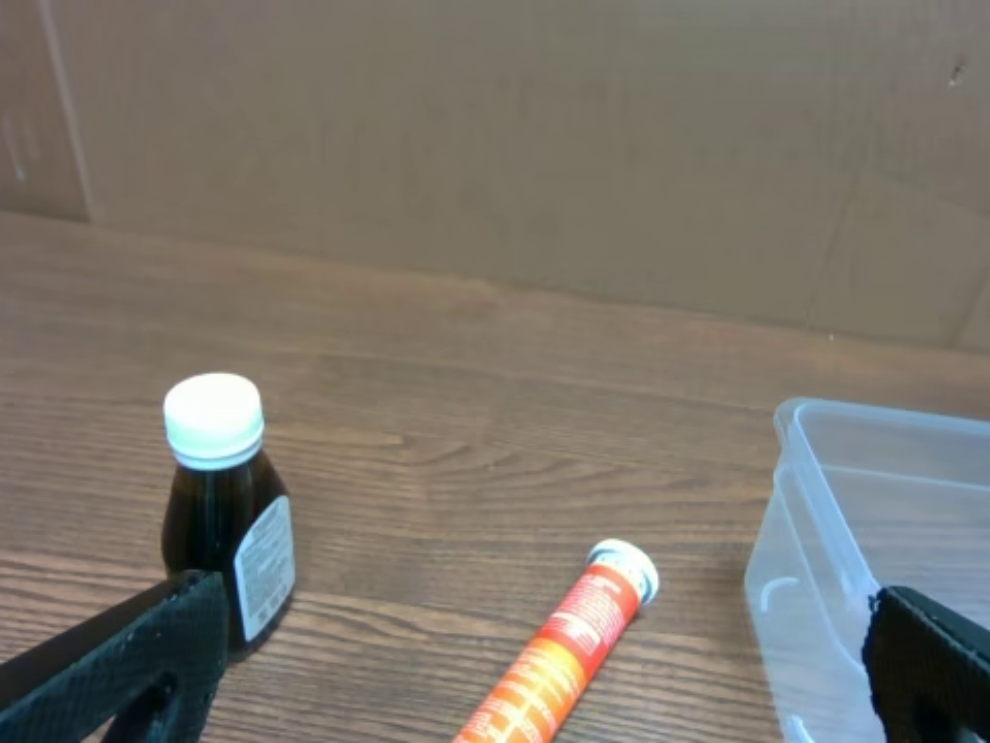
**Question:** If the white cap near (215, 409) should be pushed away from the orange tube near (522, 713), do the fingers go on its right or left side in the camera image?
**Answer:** Right

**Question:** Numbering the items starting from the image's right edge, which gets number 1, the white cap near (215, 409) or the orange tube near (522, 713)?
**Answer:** The orange tube

